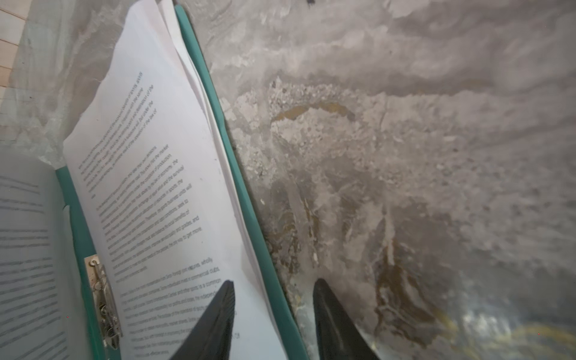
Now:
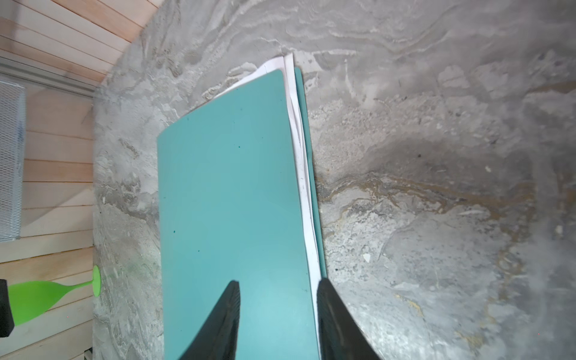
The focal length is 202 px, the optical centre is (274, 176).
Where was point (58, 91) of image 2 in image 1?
out of view
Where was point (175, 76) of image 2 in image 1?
[43, 125]
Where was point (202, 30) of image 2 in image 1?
[53, 73]
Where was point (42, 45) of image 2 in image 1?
out of view
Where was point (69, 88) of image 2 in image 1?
out of view
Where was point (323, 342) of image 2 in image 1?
on the gripper
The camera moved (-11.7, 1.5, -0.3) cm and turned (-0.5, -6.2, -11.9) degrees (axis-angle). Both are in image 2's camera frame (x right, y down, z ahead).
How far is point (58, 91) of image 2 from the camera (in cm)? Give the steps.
Same point in image 1: out of view, so can't triangulate
Estimated depth ≈ 59.2 cm
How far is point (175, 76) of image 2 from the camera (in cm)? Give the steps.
Same point in image 1: (43, 125)
Lens distortion: small
Corrected for the turn = (43, 125) rotated by (0.5, 6.2, 11.9) degrees = (101, 89)
Shift in x = 101 - 175 = -74 px
Pixels from centre = 101 - 274 = -173 px
Depth = (focal length * move right - pixels from centre * move ahead) / shift = (202 * (-11.7) - (-173) * (-0.3)) / (-74) = (-2363.4 - 51.9) / (-74) = -2415.3 / (-74) = 32.6 cm
